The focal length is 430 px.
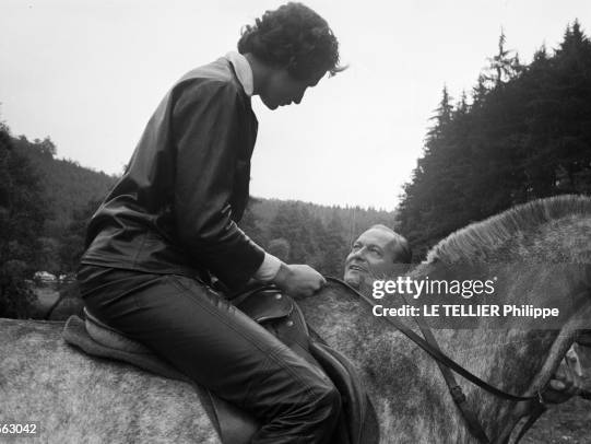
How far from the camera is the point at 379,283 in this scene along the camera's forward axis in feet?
9.69

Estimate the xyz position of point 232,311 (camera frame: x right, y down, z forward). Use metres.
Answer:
(-0.32, 0.44, 2.12)

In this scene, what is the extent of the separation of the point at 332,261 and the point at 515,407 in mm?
60579

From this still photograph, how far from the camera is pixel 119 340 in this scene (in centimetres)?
227

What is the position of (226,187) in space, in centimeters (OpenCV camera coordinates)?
(-33, -16, 202)

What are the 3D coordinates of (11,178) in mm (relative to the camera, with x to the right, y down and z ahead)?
(-18444, -2803, 27774)

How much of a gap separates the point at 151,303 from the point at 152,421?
0.64 metres

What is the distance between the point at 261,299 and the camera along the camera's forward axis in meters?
2.50

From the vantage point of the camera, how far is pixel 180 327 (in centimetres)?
200

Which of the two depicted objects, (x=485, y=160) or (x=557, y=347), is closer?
(x=557, y=347)

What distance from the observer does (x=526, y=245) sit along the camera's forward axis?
308 centimetres

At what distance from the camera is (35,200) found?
34.3 meters

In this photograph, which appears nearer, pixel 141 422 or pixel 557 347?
pixel 141 422

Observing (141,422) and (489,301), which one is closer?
(141,422)

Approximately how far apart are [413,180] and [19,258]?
36.5m

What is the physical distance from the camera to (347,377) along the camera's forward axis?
225 centimetres

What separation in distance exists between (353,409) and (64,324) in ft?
6.04

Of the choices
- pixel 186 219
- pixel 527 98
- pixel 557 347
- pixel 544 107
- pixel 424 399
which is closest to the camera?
pixel 186 219

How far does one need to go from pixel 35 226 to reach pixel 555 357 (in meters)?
37.7

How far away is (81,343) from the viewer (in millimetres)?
2366

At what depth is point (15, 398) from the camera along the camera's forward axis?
231cm

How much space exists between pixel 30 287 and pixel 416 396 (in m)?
33.6

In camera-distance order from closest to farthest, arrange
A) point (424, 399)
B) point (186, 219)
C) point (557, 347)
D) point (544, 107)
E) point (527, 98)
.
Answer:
point (186, 219) < point (424, 399) < point (557, 347) < point (544, 107) < point (527, 98)
